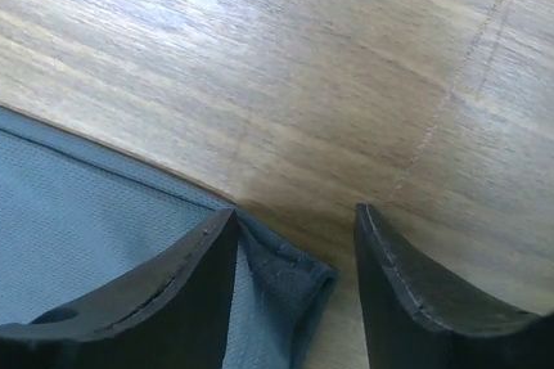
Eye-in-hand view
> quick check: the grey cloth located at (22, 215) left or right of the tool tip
left
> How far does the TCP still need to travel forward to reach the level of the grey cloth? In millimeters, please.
10 mm
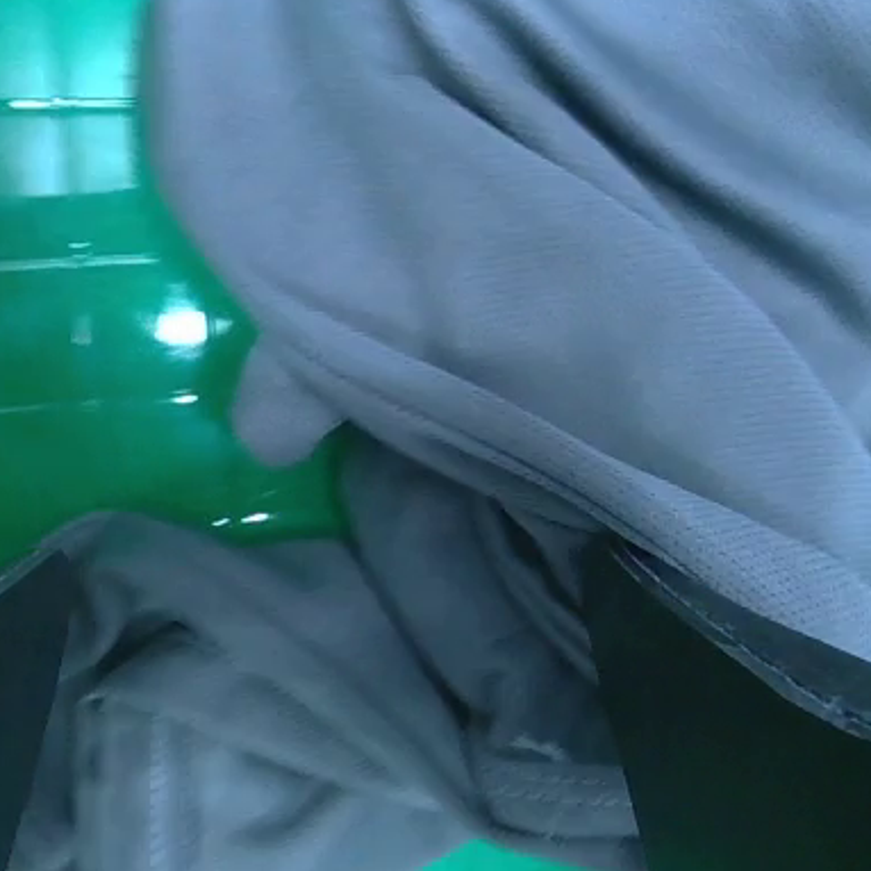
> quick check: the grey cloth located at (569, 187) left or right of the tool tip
right
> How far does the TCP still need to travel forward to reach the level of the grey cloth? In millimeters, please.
45 mm
